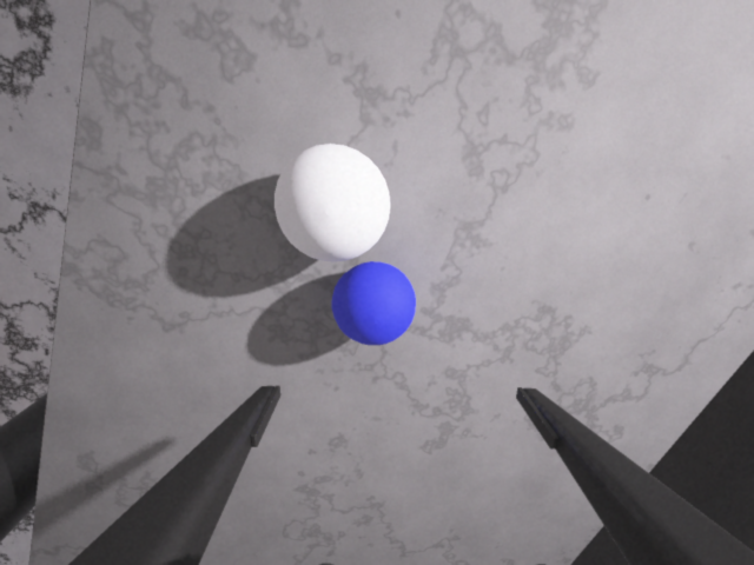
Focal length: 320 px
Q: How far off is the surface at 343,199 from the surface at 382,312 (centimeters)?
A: Around 6.9 centimetres.
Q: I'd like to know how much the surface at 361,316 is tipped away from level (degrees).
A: Around 21°.
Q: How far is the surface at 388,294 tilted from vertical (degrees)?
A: Around 54°.
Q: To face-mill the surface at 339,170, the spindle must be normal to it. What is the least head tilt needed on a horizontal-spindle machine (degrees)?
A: Around 52°.
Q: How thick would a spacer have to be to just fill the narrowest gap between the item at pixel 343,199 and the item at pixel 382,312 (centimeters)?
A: Around 0.8 centimetres.
